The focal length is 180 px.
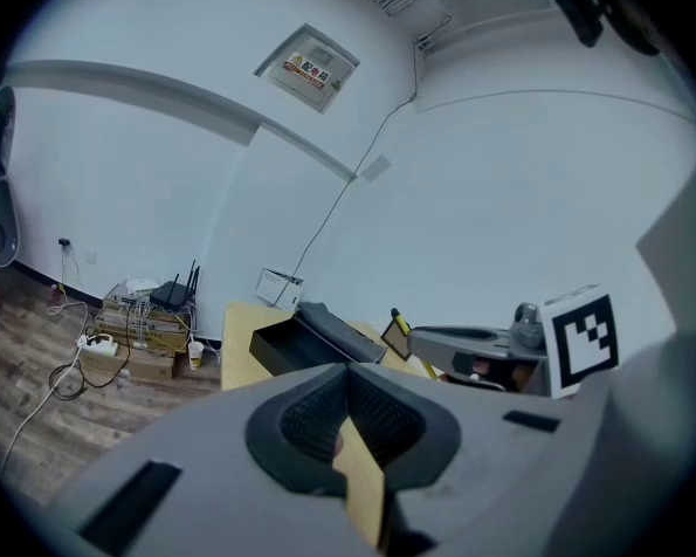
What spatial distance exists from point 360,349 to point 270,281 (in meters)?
0.863

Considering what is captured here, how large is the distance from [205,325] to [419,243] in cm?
134.9

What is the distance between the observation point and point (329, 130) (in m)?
0.853

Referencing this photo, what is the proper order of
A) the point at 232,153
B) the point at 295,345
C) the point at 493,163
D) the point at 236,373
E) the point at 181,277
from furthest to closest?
the point at 181,277, the point at 232,153, the point at 493,163, the point at 295,345, the point at 236,373

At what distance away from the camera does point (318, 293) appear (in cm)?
118.6

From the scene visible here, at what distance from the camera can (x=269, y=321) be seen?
47.8 centimetres

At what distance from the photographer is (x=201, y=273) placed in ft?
2.787

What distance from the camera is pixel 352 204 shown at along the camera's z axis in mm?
1158

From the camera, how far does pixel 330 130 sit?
85.6 centimetres

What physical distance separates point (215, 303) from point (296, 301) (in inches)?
20.64

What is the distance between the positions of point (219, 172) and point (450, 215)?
1.218 m

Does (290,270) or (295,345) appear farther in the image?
(290,270)

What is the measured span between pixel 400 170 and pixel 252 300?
122.7cm

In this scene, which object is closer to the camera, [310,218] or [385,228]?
[385,228]

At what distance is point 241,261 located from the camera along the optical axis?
0.953m

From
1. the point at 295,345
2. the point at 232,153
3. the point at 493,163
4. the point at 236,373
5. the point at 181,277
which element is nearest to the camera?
the point at 236,373

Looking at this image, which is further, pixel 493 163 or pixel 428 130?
pixel 428 130

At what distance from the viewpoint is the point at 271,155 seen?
813 millimetres

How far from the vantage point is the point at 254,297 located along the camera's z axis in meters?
1.074

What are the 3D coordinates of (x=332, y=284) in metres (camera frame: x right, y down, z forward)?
(-0.095, 0.041, 1.097)

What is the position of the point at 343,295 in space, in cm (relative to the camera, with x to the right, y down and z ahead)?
(-2.7, 9.8, 100.4)

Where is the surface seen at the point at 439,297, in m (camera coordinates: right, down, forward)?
(0.338, 0.073, 0.614)

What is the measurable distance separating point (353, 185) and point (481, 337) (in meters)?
1.183
